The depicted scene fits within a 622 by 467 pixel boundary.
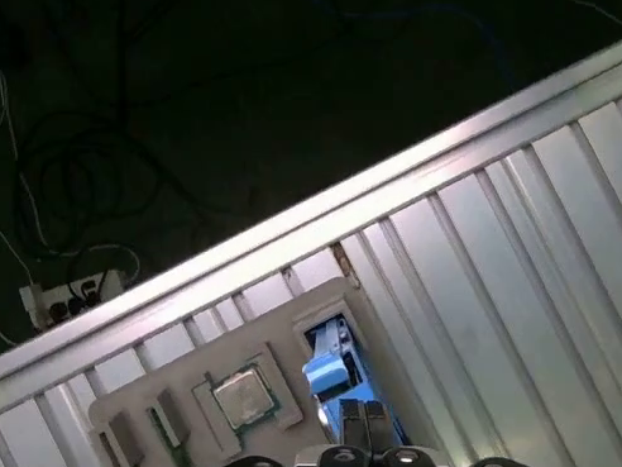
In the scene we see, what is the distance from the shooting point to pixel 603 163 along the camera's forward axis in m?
0.359

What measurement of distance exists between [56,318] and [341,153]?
763mm

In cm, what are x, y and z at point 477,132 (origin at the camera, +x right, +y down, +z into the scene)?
(12.2, -7.4, 36.1)

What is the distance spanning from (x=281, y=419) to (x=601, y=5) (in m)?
1.321

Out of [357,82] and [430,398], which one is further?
[357,82]

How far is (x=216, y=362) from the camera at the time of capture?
35.2 cm

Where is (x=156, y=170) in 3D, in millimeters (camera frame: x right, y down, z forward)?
(-366, -150, 1200)

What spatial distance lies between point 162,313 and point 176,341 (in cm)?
2.2

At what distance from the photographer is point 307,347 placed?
1.034 ft

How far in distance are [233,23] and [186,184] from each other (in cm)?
40.2

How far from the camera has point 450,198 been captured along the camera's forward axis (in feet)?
1.185

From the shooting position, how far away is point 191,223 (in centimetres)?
119.4

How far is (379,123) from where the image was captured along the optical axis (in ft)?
3.909

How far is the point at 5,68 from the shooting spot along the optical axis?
47.97 inches

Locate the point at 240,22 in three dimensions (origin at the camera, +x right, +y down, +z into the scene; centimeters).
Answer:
(-16.8, -50.8, 120.0)

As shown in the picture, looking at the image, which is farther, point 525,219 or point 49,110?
point 49,110

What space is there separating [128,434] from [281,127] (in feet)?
3.069

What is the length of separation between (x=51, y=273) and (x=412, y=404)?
1096 mm

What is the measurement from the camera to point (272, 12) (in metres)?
1.200

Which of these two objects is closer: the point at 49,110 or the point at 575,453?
the point at 575,453

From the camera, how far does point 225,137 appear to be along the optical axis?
119.6 cm
